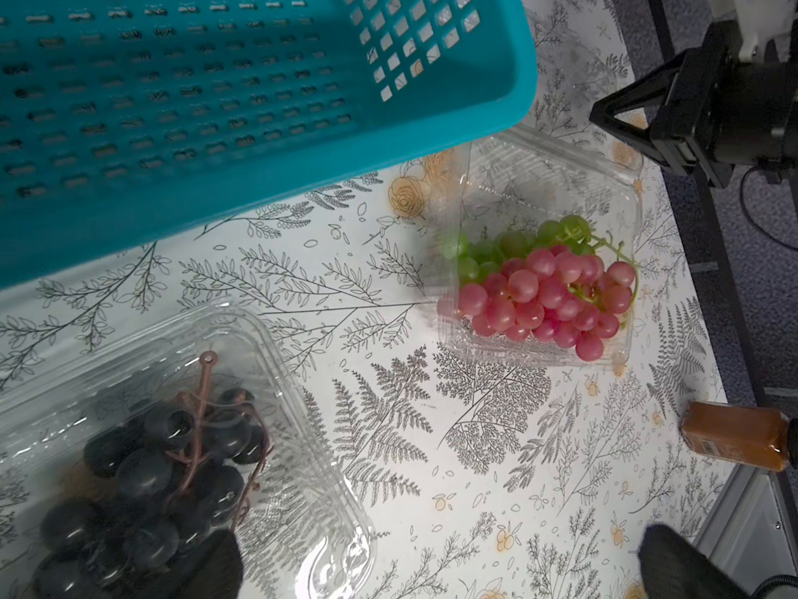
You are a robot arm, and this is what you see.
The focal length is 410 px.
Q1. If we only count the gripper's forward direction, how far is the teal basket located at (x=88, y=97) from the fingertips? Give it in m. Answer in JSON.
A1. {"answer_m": 0.144}

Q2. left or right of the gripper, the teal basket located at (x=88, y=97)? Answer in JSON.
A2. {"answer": "left"}

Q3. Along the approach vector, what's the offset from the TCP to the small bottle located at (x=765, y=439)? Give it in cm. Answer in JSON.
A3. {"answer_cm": 22.9}

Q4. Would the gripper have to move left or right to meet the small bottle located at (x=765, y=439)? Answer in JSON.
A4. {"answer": "right"}

